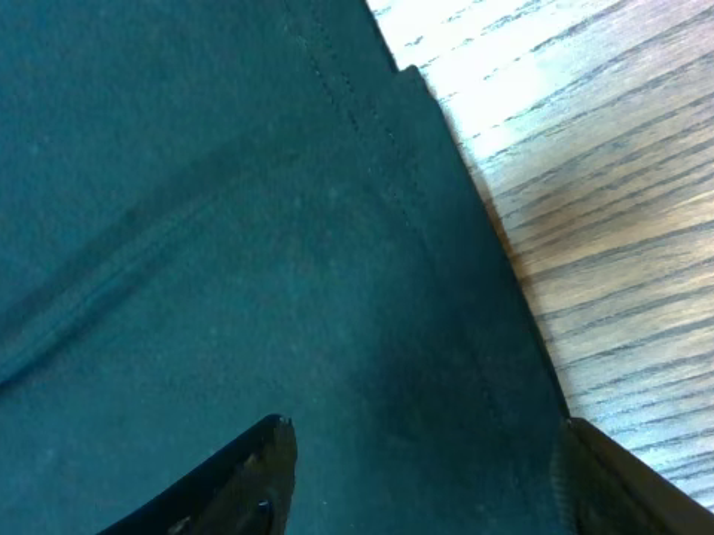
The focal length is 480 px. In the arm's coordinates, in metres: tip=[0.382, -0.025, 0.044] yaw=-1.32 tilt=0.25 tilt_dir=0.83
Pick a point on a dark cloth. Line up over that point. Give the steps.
Dark cloth: pixel (229, 259)
Where the gripper would land: (446, 344)
Gap right in the image ≈ -0.069 m
Gap up in the image ≈ 0.023 m
Image right, in the arm's axes = (cos(yaw), sin(yaw)) = (cos(-1.32), sin(-1.32)) = (0.248, -0.969)
Image up, in the arm's axes = (-sin(yaw), cos(yaw)) = (0.969, 0.248)
Move = gap right × image right + gap up × image up = -0.069 × (0.248, -0.969) + 0.023 × (0.969, 0.248) = (0.005, 0.073) m
New position = tip + move = (0.382, -0.025) + (0.005, 0.073) = (0.387, 0.048) m
Length of the move = √(0.005² + 0.073²) = 0.073 m
Already lined up (within 0.02 m)? 0.073 ≥ 0.02, so no
